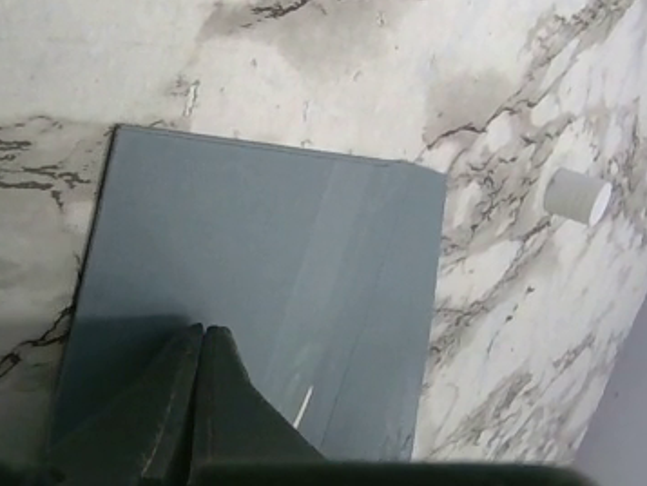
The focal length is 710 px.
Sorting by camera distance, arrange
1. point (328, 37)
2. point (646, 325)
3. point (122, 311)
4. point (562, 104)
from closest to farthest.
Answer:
point (122, 311)
point (328, 37)
point (562, 104)
point (646, 325)

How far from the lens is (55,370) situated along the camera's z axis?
122 millimetres

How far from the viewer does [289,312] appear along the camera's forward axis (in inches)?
6.99

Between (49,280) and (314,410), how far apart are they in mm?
113

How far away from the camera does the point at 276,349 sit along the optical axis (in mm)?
179

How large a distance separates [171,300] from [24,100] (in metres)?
0.054

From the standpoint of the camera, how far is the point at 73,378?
0.125 meters

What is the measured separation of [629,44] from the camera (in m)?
0.335

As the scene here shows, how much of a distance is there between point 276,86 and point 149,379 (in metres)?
0.066

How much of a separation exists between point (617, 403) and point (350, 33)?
67.0 cm

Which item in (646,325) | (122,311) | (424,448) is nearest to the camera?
(122,311)

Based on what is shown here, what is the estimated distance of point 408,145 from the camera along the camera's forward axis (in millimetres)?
200

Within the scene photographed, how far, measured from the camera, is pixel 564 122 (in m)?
0.301

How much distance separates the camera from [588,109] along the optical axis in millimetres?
322

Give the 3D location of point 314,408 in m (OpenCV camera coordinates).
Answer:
(-0.003, 0.048, 0.209)

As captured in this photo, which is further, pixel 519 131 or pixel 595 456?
pixel 595 456

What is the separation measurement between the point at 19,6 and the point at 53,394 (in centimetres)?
6.8

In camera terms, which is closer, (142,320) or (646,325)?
(142,320)

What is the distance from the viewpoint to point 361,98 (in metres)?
0.171

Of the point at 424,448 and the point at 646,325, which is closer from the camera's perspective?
the point at 424,448

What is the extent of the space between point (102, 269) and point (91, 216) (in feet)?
0.035

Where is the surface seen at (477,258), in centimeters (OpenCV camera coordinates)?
(5.7, 0.6, 27.9)

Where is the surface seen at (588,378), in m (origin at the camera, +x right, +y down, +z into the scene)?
(0.214, 0.111, 0.609)
